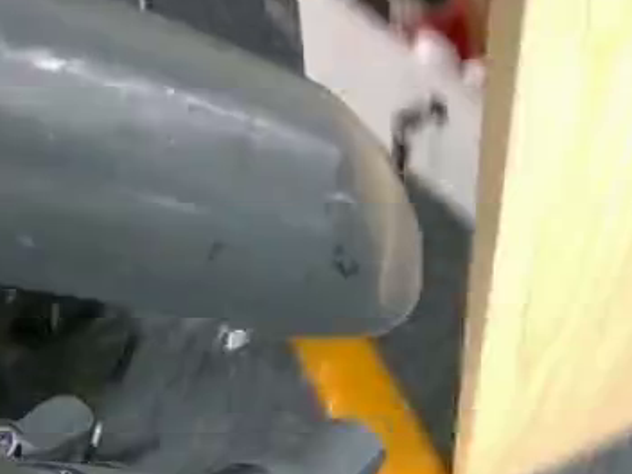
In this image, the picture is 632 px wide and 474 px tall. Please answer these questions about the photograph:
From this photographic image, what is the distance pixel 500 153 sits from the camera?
0.26 metres

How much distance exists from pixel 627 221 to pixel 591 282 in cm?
4.2

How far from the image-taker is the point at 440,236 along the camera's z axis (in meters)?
0.77

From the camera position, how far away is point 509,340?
37.7cm

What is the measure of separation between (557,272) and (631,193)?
4.4 centimetres

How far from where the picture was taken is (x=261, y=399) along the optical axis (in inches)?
27.26

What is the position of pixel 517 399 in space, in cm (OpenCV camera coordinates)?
(11.0, 9.2, 45.8)

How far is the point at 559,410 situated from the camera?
51.4 centimetres

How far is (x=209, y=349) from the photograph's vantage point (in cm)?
72.5

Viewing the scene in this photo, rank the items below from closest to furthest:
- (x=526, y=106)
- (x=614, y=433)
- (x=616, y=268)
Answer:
(x=526, y=106) → (x=616, y=268) → (x=614, y=433)

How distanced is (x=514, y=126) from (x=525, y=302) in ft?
0.42

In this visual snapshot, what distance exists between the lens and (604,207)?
31.6 centimetres

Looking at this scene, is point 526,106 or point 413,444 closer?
point 526,106

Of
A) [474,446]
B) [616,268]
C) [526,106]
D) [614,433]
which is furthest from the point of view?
[614,433]

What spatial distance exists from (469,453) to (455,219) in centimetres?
31.5

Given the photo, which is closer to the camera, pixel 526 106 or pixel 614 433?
pixel 526 106

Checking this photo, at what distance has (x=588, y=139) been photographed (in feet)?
0.89

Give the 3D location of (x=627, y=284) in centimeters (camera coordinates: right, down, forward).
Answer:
(14.2, 2.3, 39.2)

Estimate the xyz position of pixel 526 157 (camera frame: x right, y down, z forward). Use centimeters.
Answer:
(6.4, -2.5, 26.0)

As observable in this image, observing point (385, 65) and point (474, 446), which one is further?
point (385, 65)

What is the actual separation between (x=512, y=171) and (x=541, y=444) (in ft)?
1.16

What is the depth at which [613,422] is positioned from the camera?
1.997 feet

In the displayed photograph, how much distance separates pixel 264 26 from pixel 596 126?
0.73 metres
